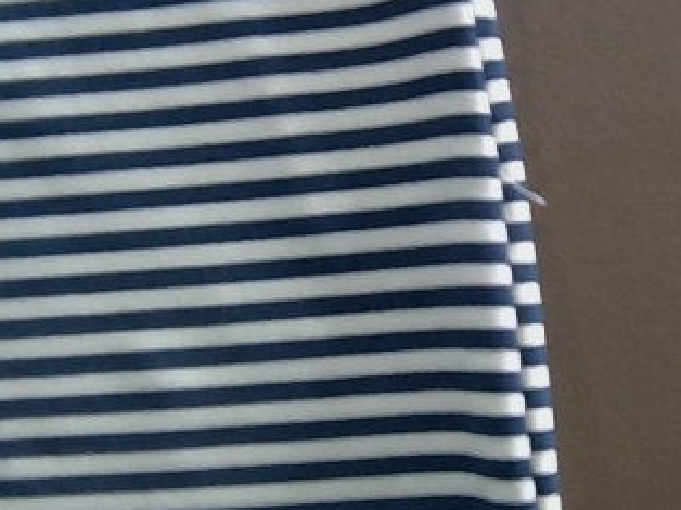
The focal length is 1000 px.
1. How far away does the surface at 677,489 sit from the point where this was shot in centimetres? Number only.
15.1
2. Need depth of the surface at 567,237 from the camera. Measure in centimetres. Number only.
15.5
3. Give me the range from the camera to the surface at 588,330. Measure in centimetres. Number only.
15.4
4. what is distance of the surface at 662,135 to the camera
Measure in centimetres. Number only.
15.3
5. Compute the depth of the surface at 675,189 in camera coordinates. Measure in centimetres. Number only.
15.2
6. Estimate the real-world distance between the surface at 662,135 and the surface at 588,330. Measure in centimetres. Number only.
3.3
